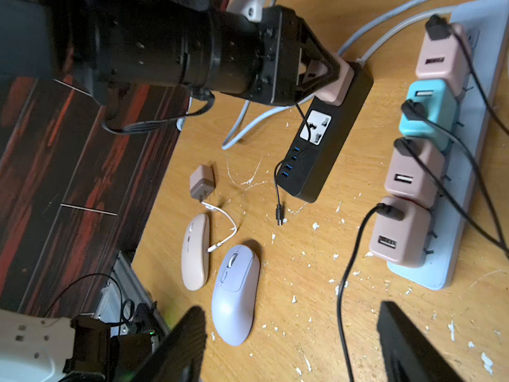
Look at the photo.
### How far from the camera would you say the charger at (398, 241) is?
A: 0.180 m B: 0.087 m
A: 0.180 m

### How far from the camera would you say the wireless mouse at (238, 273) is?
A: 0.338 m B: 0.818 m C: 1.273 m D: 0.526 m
A: 0.338 m

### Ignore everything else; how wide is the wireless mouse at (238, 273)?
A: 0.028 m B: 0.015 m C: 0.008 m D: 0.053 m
D: 0.053 m

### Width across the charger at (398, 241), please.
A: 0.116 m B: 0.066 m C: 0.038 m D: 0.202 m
C: 0.038 m

